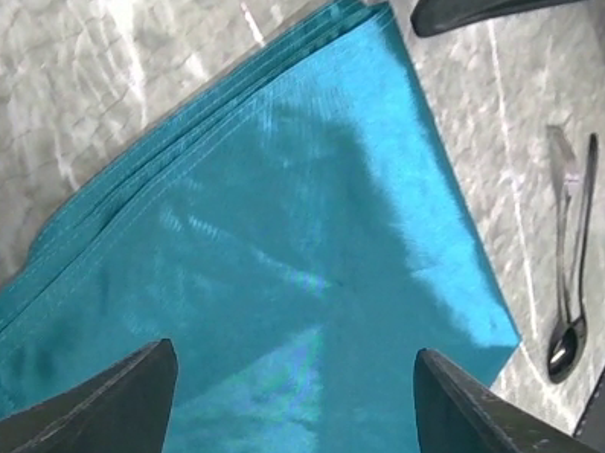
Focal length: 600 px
Is the cloth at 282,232 left or right of the robot hand?
Left, judging by the image.
In the approach direction, what's the distance between the fingertips and the spoon at 567,339?
About 0.182m, forward only.
gripper to the spoon at 567,339: go left or go right?
Right, as far as I can tell.
tcp to the cloth along the approach axis, how far
About 0.110m, forward only.
